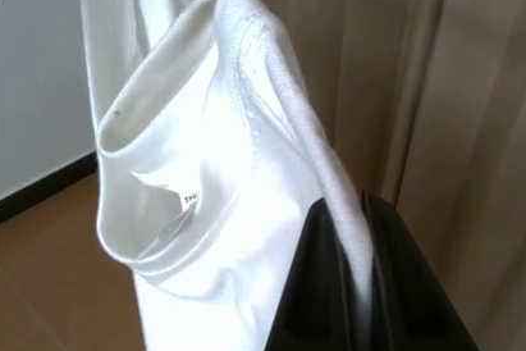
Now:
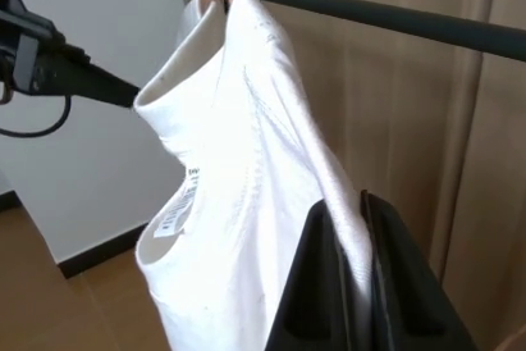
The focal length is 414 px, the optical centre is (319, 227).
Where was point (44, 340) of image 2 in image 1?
out of view
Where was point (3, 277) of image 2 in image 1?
out of view
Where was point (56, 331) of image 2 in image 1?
out of view
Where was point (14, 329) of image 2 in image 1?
out of view
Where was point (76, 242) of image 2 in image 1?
out of view
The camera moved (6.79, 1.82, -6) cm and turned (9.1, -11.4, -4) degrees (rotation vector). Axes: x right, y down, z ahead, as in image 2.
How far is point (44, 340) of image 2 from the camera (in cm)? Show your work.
In image 1: out of view, so can't triangulate
Depth ~ 147.4 cm
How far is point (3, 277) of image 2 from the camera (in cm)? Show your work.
In image 1: out of view, so can't triangulate
Depth ~ 170.4 cm
